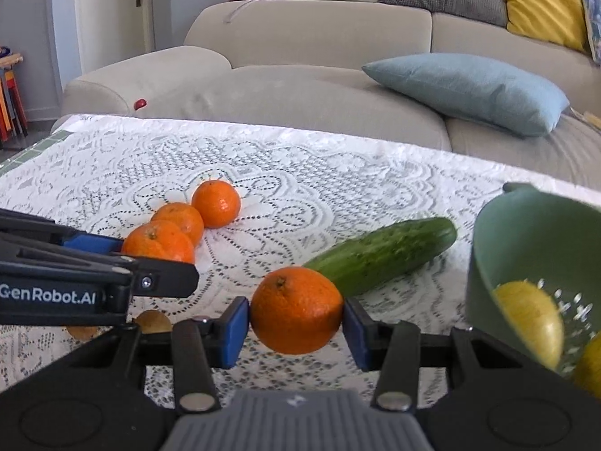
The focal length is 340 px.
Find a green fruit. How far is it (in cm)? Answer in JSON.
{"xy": [360, 264], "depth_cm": 22.1}
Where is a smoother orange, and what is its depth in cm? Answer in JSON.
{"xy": [181, 213], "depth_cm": 26.1}
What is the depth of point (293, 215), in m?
0.328
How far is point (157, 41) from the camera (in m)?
2.510
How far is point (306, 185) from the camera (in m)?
0.377
